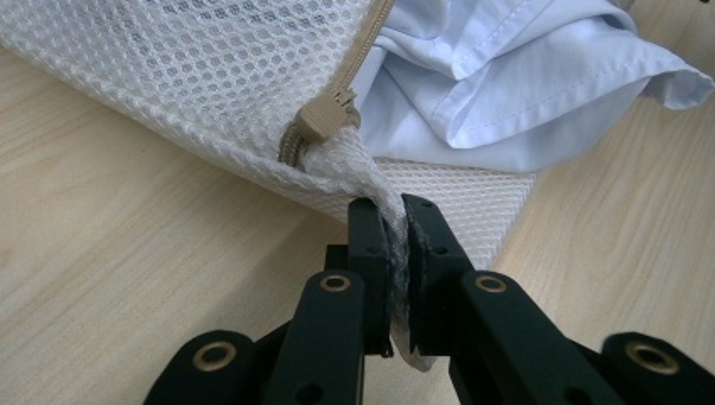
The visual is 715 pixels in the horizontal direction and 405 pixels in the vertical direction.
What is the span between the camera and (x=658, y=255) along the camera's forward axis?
163 mm

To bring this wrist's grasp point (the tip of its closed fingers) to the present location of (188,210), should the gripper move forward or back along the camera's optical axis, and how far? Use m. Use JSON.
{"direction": "forward", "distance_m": 0.022}

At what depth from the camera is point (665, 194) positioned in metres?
0.18

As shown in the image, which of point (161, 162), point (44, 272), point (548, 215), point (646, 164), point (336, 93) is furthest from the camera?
point (646, 164)

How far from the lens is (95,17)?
0.10m

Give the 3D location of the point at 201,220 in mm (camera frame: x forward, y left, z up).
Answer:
(134, 57, -6)

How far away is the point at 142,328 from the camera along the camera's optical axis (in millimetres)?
115

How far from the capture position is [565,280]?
14.9 cm

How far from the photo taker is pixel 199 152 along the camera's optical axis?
0.339 feet

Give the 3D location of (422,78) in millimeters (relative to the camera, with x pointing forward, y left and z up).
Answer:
(134, -24, 46)

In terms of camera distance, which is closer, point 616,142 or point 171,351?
point 171,351

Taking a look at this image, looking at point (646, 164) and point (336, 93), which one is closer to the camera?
point (336, 93)

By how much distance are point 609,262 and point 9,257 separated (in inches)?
8.87

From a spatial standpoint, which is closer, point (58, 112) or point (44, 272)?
point (44, 272)

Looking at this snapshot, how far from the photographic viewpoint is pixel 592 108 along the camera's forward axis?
0.13m

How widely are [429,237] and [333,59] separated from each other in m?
0.06

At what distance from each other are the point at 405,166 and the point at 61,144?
0.431 feet

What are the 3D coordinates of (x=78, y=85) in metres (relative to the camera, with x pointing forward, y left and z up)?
(0.111, 0.085, 0.036)

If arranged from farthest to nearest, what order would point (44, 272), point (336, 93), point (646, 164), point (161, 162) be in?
1. point (646, 164)
2. point (161, 162)
3. point (44, 272)
4. point (336, 93)

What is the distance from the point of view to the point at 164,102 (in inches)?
3.98

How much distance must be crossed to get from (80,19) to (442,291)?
0.12m

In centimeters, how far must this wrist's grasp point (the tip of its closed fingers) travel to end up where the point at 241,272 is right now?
5.5

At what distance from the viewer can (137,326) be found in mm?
115

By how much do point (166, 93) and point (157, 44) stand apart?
0.01 metres

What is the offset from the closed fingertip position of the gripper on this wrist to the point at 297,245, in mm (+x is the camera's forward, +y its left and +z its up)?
(23, 32, -8)

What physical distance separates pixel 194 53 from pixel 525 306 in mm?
103

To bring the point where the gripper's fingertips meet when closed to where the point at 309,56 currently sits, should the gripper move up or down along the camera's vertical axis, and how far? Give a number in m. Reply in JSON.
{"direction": "up", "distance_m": 0.047}
